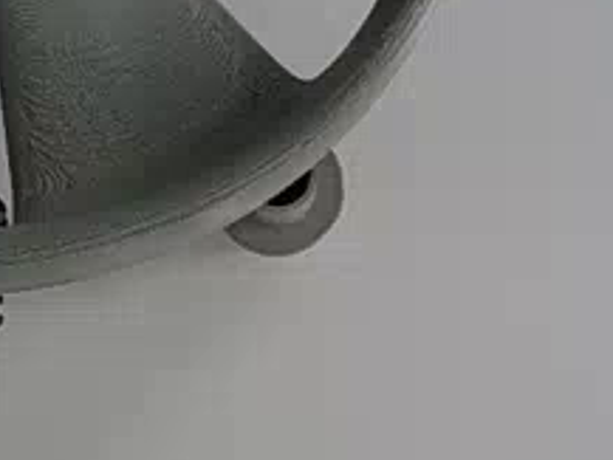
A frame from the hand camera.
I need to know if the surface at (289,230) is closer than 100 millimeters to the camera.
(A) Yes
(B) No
B
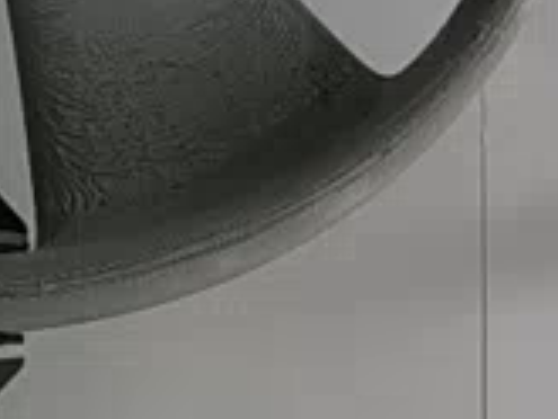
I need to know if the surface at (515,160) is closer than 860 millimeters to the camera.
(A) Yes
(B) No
A
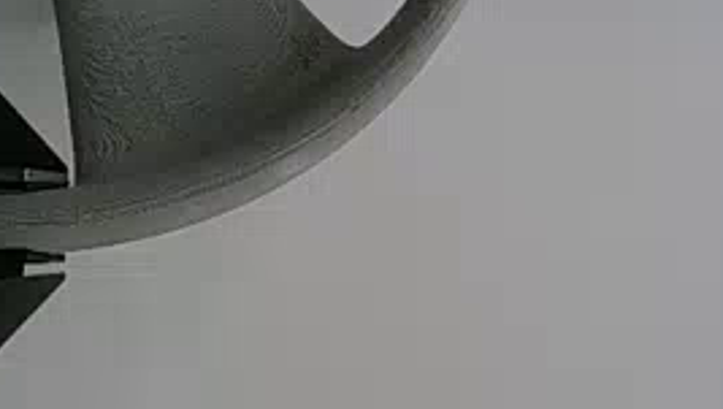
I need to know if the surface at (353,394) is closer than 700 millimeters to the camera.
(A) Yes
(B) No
A
